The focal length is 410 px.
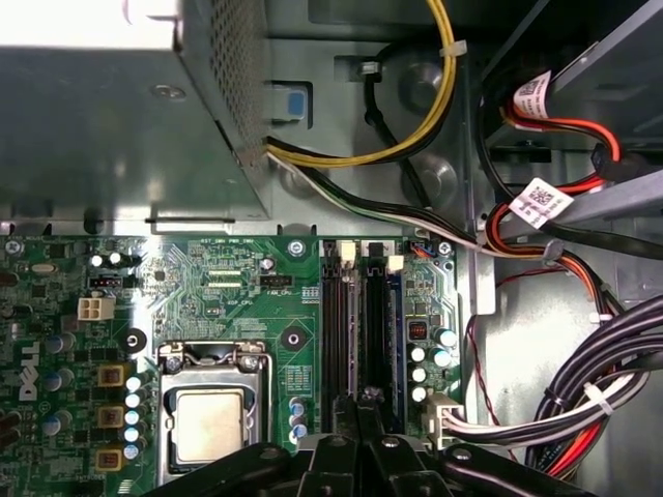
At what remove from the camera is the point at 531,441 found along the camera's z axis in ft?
0.492

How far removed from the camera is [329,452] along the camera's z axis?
9.5 cm

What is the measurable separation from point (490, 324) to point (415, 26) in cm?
16.0

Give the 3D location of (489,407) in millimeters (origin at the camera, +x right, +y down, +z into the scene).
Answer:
(74, 71, 190)

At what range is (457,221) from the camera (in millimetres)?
215

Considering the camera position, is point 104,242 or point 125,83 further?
point 104,242

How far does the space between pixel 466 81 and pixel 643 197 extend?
13.8 cm

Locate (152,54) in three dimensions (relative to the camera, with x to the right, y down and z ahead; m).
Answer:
(-0.026, -0.030, 0.060)

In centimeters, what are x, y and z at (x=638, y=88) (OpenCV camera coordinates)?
(11.4, -6.1, 14.9)

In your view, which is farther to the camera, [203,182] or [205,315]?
[205,315]

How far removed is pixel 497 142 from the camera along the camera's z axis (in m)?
0.208

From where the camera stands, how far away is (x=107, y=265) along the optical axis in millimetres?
191

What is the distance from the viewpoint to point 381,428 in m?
0.115

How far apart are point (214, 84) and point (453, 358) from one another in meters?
0.163

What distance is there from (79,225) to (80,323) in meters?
0.049

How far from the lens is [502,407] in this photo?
0.699 ft

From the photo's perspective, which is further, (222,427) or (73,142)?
(222,427)

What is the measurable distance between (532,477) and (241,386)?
13.4 cm

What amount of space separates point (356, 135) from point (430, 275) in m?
0.083

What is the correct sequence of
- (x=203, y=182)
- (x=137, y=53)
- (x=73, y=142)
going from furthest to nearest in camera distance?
1. (x=203, y=182)
2. (x=73, y=142)
3. (x=137, y=53)

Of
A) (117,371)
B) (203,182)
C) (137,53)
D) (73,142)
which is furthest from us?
(117,371)

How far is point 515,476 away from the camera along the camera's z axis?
85 mm

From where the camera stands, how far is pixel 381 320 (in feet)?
0.617
